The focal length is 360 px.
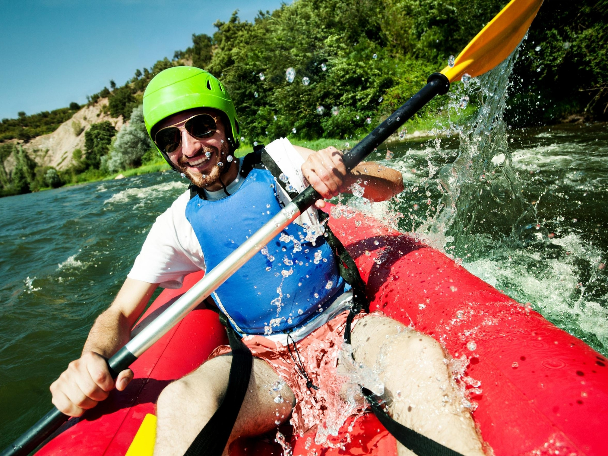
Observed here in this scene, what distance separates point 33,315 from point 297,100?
14195 mm

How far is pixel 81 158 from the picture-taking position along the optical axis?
47562mm

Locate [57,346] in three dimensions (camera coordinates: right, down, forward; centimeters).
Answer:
(-229, 110, 336)

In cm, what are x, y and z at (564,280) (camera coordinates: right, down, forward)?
(217, 44, 300)

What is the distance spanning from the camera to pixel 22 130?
70.8 metres

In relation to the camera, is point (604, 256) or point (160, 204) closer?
point (604, 256)

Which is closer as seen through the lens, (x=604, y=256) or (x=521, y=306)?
(x=521, y=306)

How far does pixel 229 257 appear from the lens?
1610mm

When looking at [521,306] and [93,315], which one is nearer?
[521,306]

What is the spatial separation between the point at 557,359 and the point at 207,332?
1898mm

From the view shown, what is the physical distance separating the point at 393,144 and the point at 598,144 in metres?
5.39

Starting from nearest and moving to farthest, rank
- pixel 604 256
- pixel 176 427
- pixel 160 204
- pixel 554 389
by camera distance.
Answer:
pixel 554 389 → pixel 176 427 → pixel 604 256 → pixel 160 204

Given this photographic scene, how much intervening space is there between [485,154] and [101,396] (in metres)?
3.52

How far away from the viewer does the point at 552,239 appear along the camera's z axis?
3803 millimetres

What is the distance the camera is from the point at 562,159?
641 centimetres

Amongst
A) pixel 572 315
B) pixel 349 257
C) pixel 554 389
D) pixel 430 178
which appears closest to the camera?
pixel 554 389

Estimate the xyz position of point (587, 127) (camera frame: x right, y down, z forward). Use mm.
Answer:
(7076, -2504, 9023)

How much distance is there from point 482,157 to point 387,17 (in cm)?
1578

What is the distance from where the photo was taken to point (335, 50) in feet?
54.5

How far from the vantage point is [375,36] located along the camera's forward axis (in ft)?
55.8

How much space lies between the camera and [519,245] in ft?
12.2

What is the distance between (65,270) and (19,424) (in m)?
3.36

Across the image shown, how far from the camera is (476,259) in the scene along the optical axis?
3.52 m
